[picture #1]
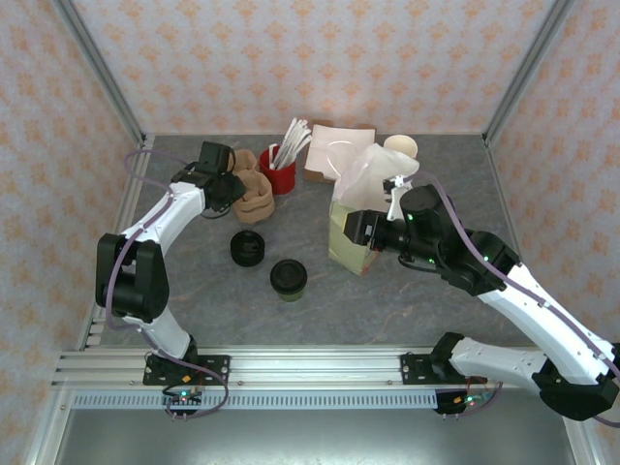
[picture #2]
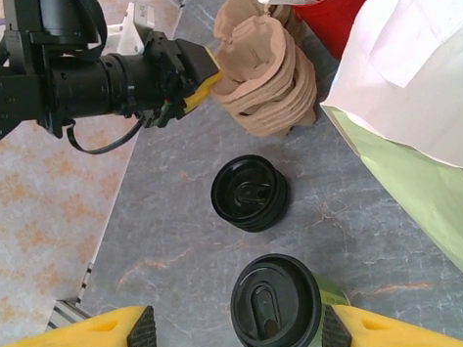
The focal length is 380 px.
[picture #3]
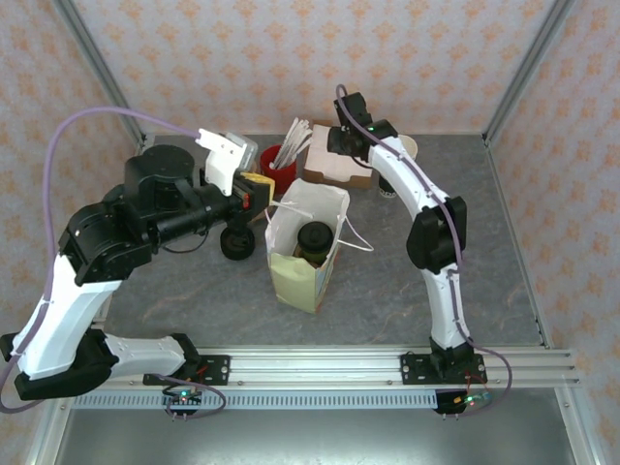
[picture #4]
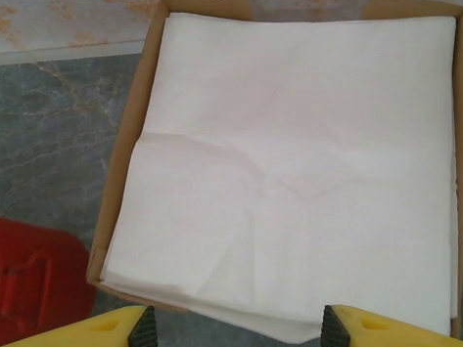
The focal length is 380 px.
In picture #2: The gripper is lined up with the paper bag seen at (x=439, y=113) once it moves 0.12 m right and 0.01 m up.
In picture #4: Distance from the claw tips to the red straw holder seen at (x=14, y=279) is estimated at 0.15 m.
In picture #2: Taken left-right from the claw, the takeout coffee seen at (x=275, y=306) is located 0.03 m right.
